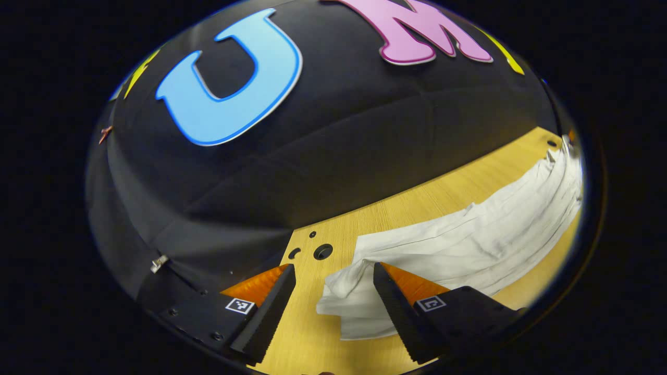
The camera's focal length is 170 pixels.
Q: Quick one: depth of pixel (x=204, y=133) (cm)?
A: roughly 23.4 cm
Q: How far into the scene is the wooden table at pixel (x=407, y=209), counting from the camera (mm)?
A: roughly 368 mm
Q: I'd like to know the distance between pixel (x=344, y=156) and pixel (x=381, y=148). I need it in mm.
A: roughly 75 mm
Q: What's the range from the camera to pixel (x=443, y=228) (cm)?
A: roughly 25.4 cm
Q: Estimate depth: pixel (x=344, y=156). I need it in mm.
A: roughly 315 mm
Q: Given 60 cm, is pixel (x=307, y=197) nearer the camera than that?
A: yep
